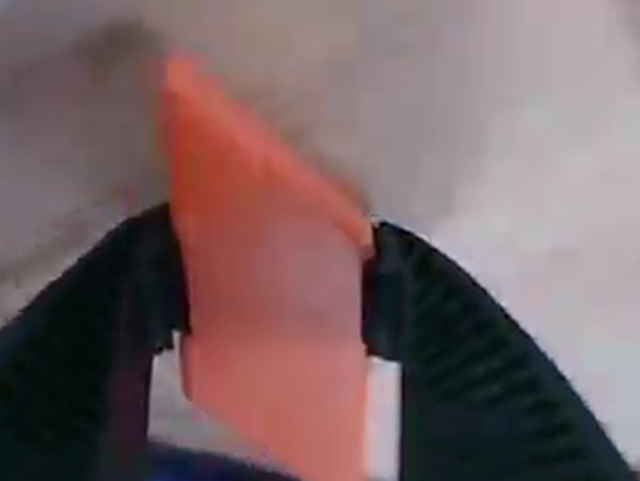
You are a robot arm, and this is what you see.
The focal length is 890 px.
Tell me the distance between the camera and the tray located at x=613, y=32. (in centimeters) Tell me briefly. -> The camera is 11.5 cm from the tray located at x=613, y=32.
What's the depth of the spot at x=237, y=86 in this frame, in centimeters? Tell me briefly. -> That's 11.9 cm.
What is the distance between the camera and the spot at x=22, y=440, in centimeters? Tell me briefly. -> Close to 9.2 cm.
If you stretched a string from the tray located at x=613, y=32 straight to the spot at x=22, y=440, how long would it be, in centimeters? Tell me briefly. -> They're about 8.5 cm apart.
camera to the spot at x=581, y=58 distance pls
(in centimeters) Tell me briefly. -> I'd estimate 11.7 cm.
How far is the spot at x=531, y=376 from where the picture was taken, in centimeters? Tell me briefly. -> It's about 10.0 cm away.
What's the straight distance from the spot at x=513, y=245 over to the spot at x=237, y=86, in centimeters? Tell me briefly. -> Looks like 4.6 cm.
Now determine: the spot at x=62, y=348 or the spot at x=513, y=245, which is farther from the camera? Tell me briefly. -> Looks like the spot at x=513, y=245.
